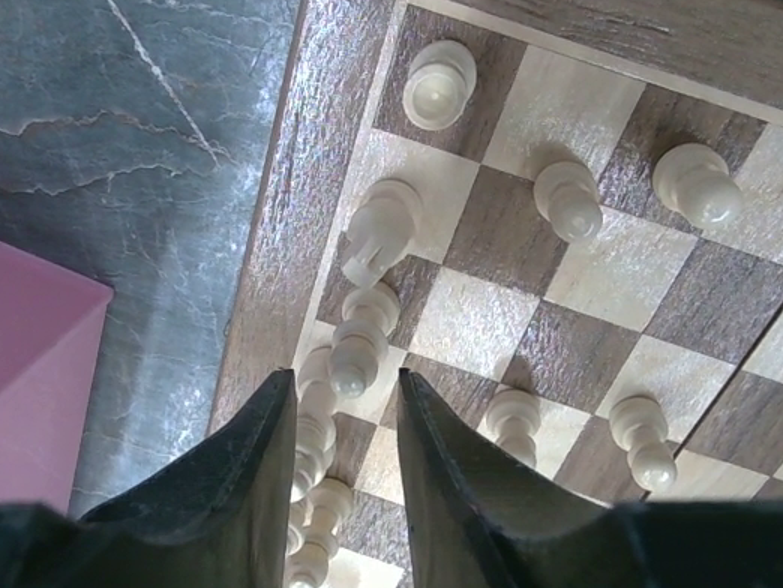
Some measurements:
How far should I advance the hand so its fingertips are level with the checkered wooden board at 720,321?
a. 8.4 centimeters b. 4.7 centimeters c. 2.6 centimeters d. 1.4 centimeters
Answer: c
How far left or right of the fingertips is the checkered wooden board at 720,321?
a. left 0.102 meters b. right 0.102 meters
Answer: b
